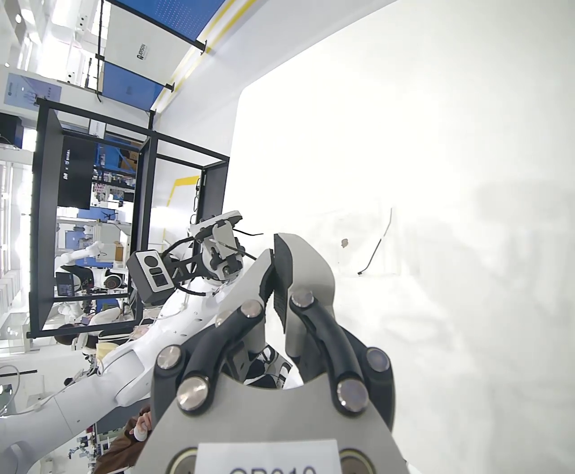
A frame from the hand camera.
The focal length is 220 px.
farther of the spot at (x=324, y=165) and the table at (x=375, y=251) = spot at (x=324, y=165)
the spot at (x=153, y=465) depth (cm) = 4.4
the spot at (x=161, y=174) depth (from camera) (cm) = 332.5
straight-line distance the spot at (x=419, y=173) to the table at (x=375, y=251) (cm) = 11.2
